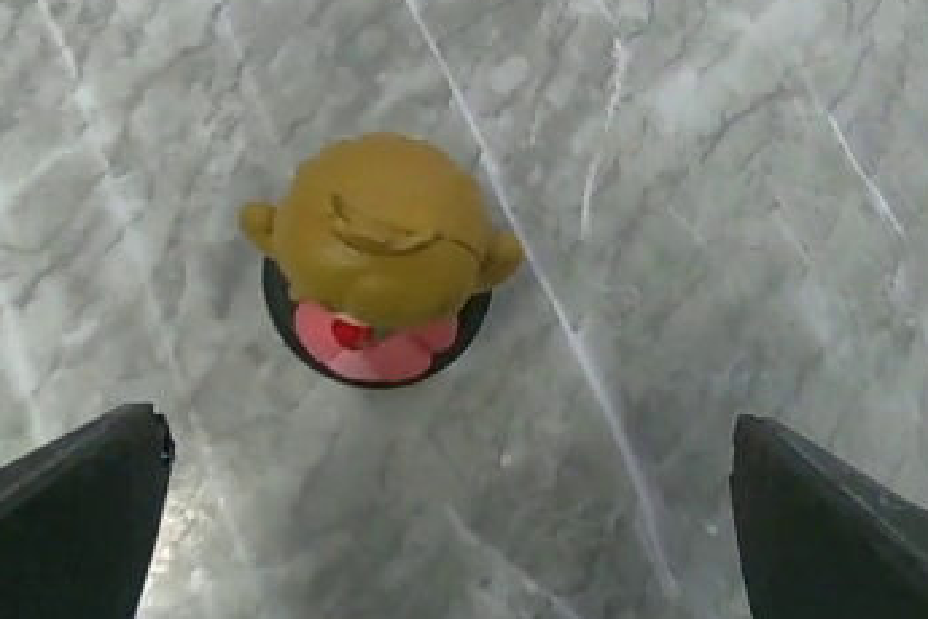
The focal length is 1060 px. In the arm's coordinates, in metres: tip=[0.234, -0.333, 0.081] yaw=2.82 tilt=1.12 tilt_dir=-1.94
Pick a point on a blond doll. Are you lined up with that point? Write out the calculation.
Blond doll: pixel (380, 265)
Where the gripper would land if lowered straight down: (427, 475)
Gap right in the image: about -0.010 m
Gap up in the image: about 0.028 m
Image right, in the arm's axes = (cos(yaw), sin(yaw)) = (cos(2.82), sin(2.82)) = (-0.949, 0.316)
Image up, in the arm's axes = (-sin(yaw), cos(yaw)) = (-0.316, -0.949)
Move = gap right * image right + gap up * image up = -0.010 * (-0.949, 0.316) + 0.028 * (-0.316, -0.949) = (0.001, -0.030) m
Target = tip + move = (0.234, -0.333) + (0.001, -0.030) = (0.235, -0.363) m
Distance to move = sqrt(0.001^2 + (-0.030)^2) = 0.030 m
Lined up (within 0.02 m)? 0.030 >= 0.02, so no
